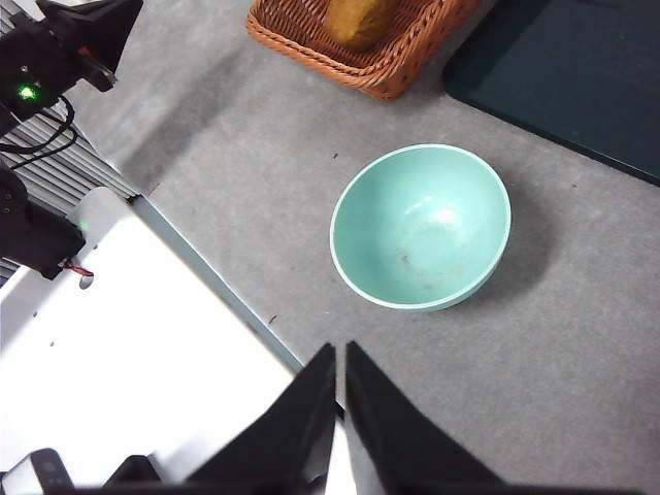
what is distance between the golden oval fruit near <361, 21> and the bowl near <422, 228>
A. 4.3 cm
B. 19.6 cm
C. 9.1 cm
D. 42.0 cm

B

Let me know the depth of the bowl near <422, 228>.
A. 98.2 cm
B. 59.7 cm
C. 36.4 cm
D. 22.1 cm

C

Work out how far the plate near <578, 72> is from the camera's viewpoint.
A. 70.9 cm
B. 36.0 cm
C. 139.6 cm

B

